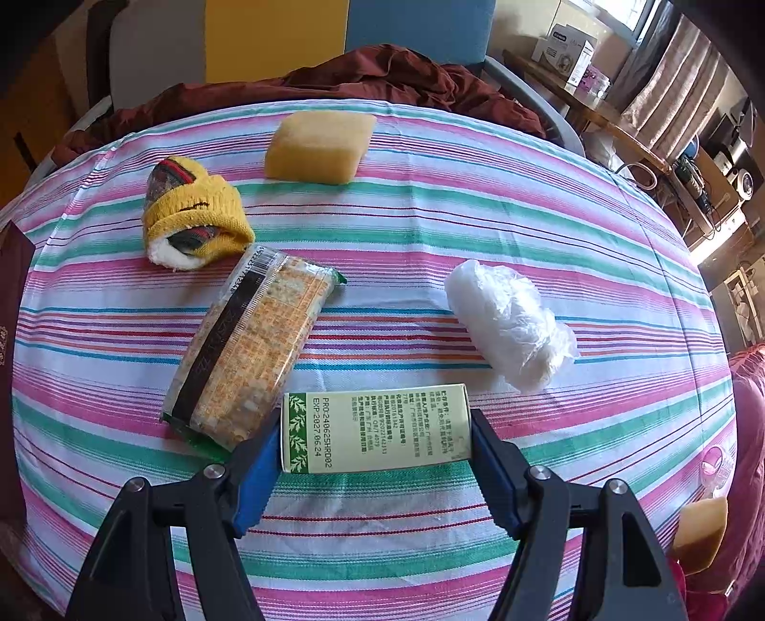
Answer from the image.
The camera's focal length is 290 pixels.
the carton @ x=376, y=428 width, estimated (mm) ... 29
